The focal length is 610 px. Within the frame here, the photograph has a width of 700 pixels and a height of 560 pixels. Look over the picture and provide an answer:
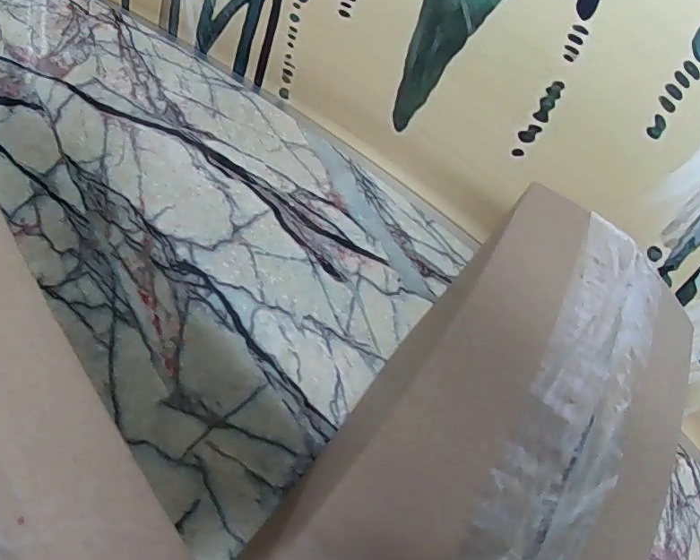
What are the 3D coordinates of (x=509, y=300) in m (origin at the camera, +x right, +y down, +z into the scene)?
(0.067, 0.008, 0.245)

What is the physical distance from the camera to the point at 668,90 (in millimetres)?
382

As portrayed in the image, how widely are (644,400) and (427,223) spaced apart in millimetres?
308

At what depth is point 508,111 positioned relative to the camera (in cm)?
46.9

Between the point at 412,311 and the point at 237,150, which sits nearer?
the point at 412,311

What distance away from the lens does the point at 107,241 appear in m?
0.40

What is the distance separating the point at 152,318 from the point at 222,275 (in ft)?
0.20

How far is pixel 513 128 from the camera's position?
0.48 metres

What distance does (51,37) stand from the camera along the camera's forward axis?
52.4cm

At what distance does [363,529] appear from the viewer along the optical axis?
0.17m

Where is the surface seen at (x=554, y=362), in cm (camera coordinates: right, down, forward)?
(8.3, 3.1, 22.6)

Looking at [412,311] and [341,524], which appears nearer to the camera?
[341,524]

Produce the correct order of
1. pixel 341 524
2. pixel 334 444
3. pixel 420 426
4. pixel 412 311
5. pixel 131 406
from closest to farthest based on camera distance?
pixel 341 524, pixel 420 426, pixel 334 444, pixel 131 406, pixel 412 311

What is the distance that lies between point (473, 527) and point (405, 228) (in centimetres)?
35.6

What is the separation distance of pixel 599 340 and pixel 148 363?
0.26 m

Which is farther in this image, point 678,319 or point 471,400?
point 678,319

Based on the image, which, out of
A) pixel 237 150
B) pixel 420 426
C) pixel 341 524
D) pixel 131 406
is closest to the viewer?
pixel 341 524

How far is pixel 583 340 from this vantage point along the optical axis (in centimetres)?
23.8

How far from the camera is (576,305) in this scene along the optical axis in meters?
0.25

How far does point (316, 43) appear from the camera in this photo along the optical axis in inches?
20.92

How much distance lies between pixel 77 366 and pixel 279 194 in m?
0.33

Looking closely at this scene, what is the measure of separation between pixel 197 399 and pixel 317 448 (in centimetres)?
8.0

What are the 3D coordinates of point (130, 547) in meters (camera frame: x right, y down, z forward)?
(-0.058, 0.075, 0.147)
